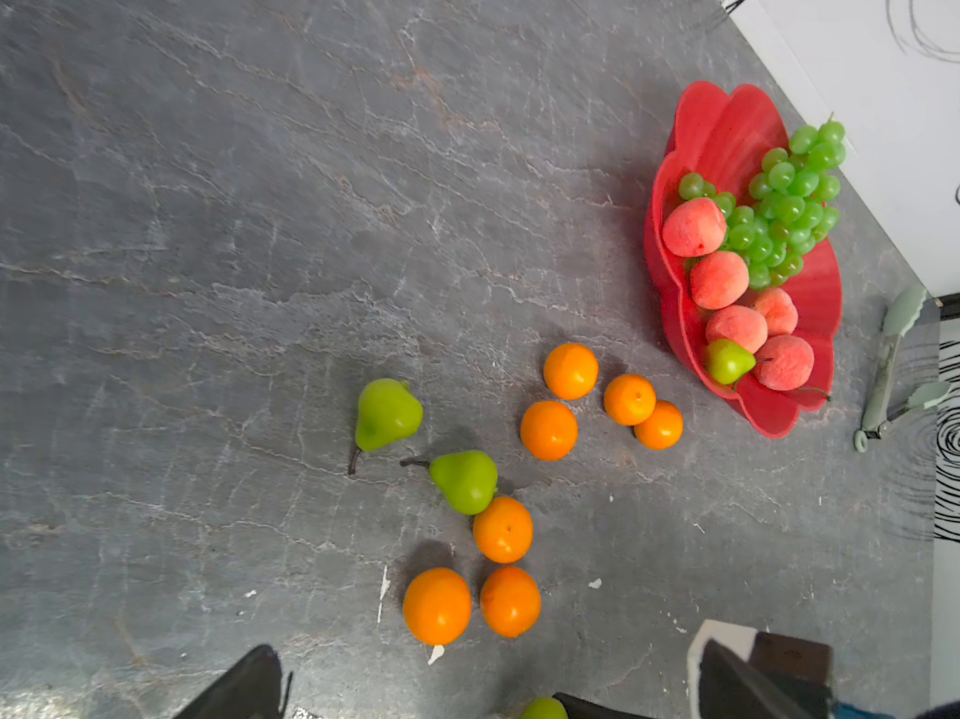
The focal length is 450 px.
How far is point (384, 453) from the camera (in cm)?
22.9
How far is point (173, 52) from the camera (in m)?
0.193
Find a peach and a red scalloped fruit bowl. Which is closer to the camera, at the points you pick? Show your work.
Peach: at (695, 227), depth ≈ 32.6 cm
Red scalloped fruit bowl: at (726, 129), depth ≈ 36.3 cm
Comparison: 32.6 < 36.3
Closer to the camera: peach
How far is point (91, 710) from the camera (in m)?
0.165
